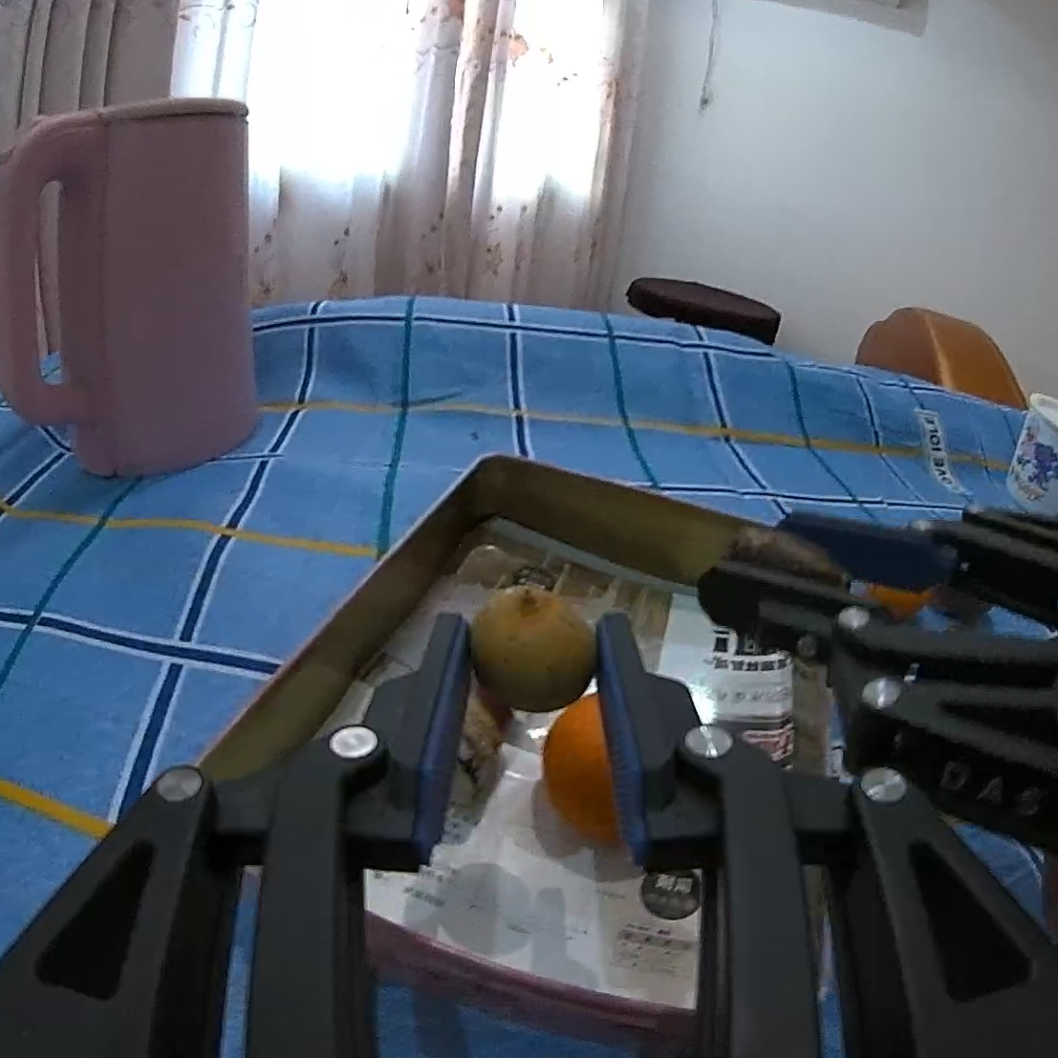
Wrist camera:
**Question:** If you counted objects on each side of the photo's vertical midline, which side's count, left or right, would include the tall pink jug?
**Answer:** left

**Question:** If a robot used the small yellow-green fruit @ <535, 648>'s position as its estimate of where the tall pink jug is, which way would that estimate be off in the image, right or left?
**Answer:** right

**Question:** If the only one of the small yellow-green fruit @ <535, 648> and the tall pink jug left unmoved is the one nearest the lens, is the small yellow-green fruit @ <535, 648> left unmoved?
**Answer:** yes

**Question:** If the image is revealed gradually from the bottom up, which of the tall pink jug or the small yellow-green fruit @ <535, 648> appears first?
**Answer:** the small yellow-green fruit

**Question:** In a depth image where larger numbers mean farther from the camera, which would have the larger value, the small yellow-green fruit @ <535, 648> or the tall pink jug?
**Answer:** the tall pink jug

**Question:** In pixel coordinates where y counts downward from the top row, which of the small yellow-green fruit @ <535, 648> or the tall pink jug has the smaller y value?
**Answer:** the tall pink jug

